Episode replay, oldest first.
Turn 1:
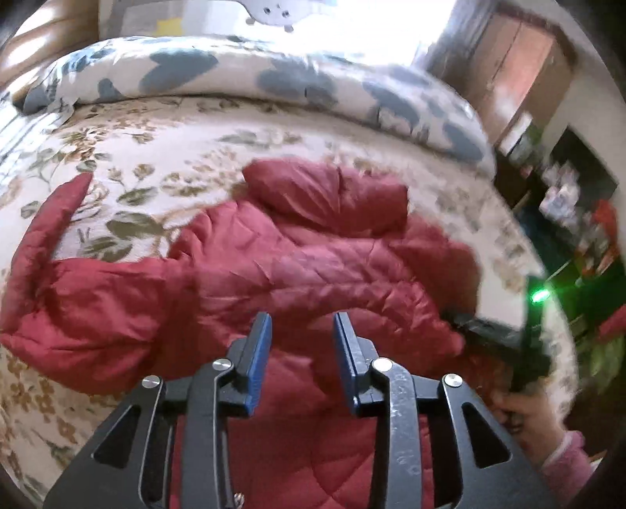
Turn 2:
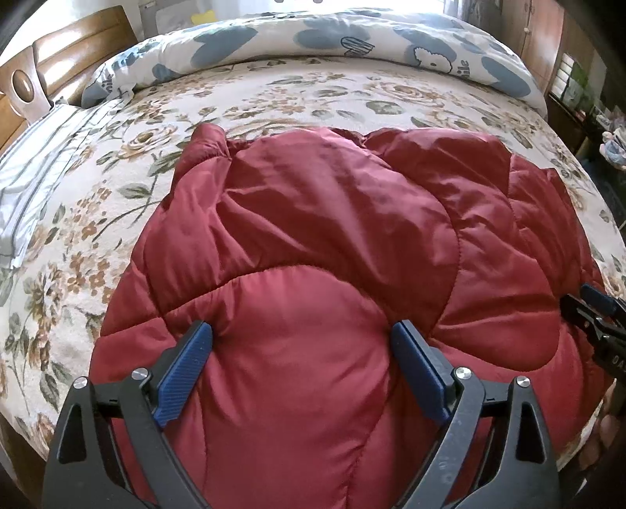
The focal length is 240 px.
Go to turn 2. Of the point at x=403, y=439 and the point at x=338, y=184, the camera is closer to the point at x=403, y=439.
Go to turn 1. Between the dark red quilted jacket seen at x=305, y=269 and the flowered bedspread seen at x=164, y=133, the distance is 44 cm.
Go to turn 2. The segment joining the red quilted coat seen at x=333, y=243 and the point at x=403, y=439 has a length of 10 cm.
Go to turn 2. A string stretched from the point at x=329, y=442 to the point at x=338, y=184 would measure 13 cm.
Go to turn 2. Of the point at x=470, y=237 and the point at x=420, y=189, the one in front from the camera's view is the point at x=470, y=237.
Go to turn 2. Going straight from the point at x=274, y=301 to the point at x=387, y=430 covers 8 cm.
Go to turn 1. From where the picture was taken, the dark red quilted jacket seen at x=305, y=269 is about 19 cm away.
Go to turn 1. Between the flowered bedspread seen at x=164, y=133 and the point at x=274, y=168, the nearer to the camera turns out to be the point at x=274, y=168.
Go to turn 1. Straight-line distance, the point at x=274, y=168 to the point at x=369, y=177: 15 cm.
